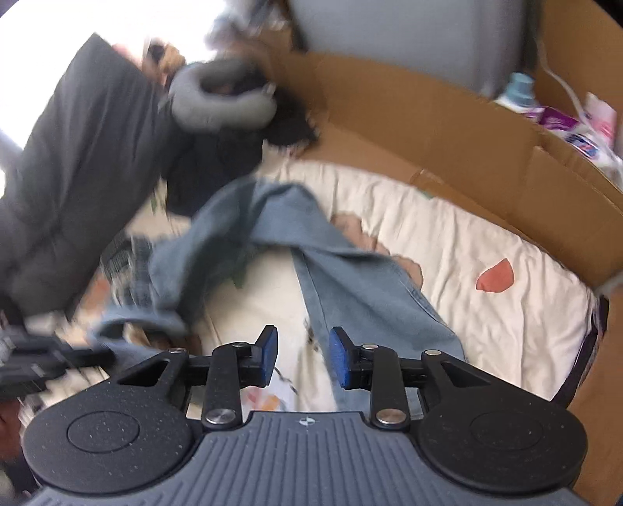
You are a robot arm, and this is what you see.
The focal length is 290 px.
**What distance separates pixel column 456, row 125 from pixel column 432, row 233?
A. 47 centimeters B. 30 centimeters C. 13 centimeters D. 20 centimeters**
D.

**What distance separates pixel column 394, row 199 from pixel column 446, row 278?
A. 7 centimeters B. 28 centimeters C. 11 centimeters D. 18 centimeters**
D.

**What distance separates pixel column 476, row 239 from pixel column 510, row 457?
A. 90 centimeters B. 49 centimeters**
B.

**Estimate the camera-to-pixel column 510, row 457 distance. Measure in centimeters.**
4 centimeters.

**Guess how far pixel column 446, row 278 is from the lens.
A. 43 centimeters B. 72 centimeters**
A.

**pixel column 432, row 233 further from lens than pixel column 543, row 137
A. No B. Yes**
B.

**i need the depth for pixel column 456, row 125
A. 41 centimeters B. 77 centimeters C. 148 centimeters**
A.

